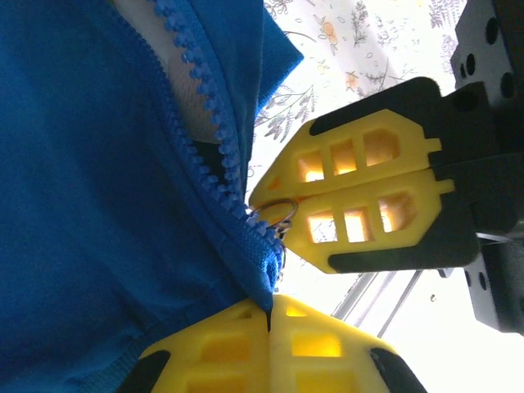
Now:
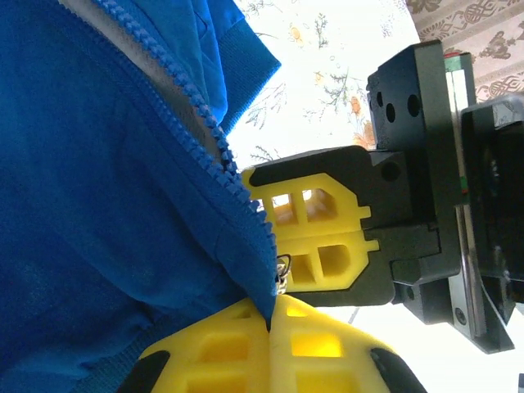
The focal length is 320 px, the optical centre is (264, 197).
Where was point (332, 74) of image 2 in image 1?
[369, 73]
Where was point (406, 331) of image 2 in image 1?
[434, 359]
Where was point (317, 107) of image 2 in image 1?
hidden
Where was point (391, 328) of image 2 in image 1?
[418, 356]
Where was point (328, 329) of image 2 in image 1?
on the gripper
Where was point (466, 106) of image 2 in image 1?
out of view
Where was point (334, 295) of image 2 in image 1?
moved
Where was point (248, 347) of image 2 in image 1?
on the gripper
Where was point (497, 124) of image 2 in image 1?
out of view
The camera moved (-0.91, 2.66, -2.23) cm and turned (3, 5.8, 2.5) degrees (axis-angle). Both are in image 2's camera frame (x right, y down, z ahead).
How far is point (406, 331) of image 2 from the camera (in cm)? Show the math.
In image 1: (434, 359)
Lens distortion: small
Corrected for the turn = (434, 359) rotated by (-3, -5.8, -2.5) degrees = (405, 365)
Parallax in y = 365 - 331 = 34 px
Pixels from centre = 365 - 197 = 168 px
Depth = (focal length * move down - pixels from centre * move ahead) / parallax = (320 * 2.66 - 168 * (-2.23)) / 34 = (851.2 - (-374.64)) / 34 = 1225.84 / 34 = 36.1 cm
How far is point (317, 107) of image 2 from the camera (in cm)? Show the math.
In image 1: hidden, so can't triangulate
Estimated depth ≈ 31.0 cm
